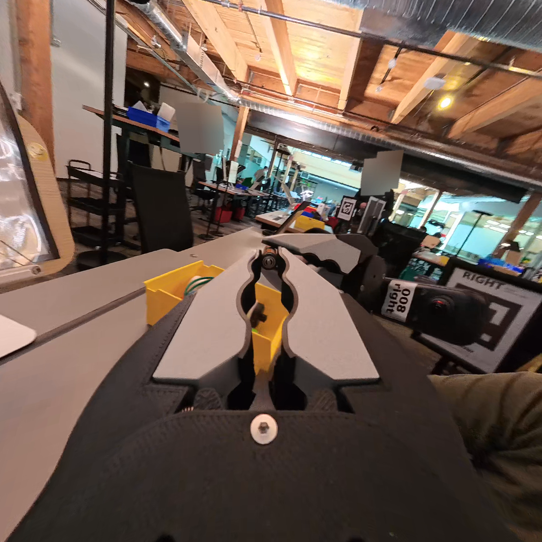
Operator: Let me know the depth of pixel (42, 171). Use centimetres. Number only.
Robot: 35.1
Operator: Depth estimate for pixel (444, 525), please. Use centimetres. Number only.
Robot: 3.8
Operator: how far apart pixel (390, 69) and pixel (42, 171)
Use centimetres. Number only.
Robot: 497.3
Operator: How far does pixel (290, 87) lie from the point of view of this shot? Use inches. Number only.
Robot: 193.9
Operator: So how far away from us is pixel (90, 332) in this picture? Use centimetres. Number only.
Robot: 43.1
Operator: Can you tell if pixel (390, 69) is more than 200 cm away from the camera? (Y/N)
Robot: Y
